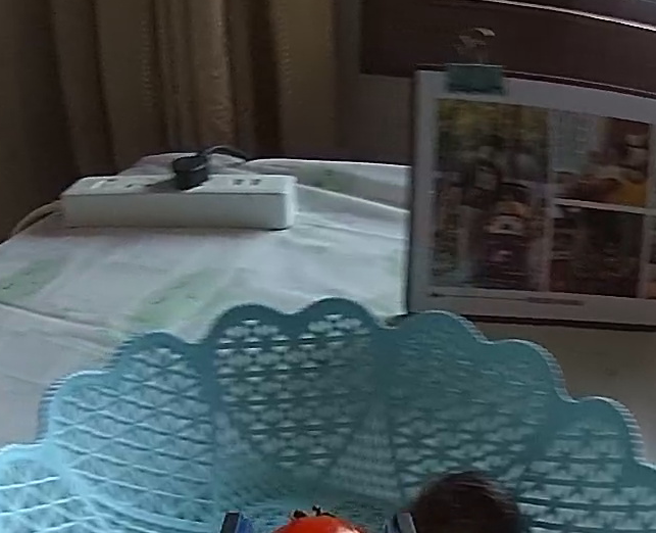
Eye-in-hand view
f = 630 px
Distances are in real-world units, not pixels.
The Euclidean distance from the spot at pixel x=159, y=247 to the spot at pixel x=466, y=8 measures 52.2 centimetres.
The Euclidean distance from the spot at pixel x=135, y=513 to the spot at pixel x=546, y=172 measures 27.7 centimetres.
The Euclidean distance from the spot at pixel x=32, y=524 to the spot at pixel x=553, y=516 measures 17.7 centimetres.
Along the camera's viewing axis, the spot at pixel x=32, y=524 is 17.1 centimetres out.
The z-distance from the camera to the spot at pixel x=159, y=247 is 43.9 centimetres.
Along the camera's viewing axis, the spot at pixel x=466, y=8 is 73.6 centimetres out.
